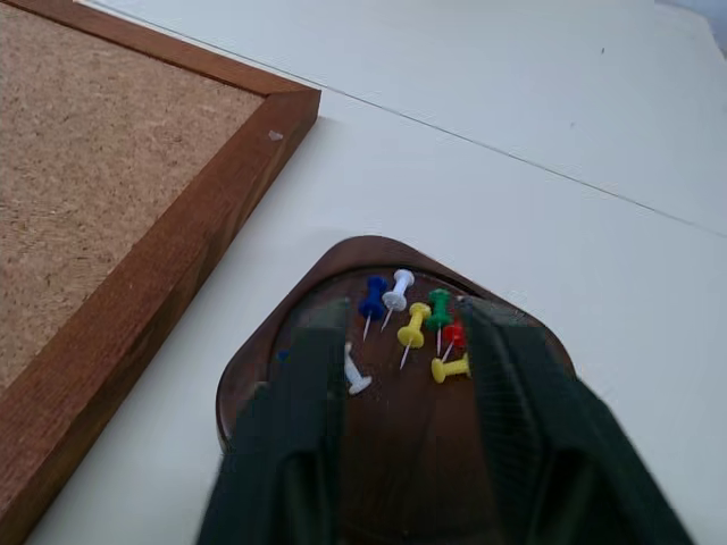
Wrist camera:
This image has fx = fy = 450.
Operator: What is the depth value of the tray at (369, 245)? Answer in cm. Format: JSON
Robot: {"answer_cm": 16.5}
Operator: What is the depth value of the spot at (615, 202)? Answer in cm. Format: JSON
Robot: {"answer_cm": 23.0}
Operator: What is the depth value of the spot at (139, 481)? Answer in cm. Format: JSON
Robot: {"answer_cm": 10.8}
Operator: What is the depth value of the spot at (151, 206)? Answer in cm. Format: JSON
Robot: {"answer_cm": 15.0}
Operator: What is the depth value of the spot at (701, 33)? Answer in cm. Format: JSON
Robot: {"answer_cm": 44.2}
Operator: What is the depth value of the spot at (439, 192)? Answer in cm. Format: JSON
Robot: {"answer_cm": 20.4}
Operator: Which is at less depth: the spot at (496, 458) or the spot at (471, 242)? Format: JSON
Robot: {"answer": "spot at (496, 458)"}
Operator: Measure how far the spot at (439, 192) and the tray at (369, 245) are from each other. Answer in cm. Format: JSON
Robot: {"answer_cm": 5.7}
